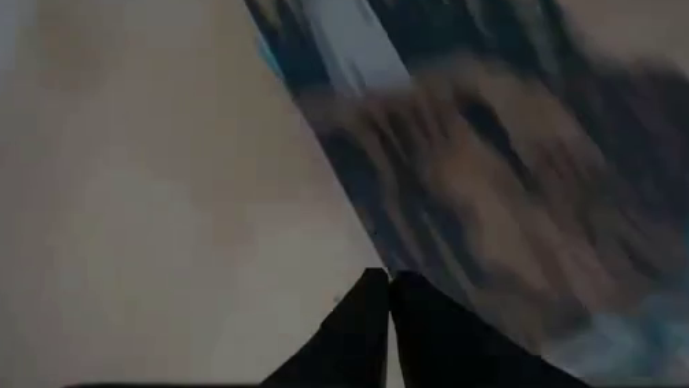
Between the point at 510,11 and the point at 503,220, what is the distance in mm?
73

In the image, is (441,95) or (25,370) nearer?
(441,95)

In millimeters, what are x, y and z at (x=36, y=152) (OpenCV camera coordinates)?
(-121, -16, 174)

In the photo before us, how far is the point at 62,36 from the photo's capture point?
0.16 metres

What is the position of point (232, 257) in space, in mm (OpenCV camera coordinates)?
(-45, 25, 178)

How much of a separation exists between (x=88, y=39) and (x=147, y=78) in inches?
0.98

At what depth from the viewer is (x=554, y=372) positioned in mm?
59

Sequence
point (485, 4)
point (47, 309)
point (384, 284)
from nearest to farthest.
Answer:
point (384, 284) < point (485, 4) < point (47, 309)

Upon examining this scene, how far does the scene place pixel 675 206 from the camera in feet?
0.51

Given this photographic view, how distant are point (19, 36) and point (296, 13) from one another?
103 millimetres

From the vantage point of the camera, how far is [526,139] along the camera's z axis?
160 mm

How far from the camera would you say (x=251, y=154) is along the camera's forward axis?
0.17m

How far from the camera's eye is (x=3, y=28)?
6.45 inches

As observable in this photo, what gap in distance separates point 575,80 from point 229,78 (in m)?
0.12

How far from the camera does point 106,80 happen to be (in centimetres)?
16.6

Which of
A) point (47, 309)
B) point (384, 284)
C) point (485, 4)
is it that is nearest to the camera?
point (384, 284)

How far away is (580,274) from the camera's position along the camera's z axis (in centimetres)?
16.4

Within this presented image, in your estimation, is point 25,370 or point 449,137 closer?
point 449,137

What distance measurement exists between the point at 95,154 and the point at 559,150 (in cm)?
17.5

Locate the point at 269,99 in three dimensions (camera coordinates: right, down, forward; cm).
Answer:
(-2.7, -3.4, 16.4)

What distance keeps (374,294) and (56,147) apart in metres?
0.15

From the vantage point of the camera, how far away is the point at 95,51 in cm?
16.4
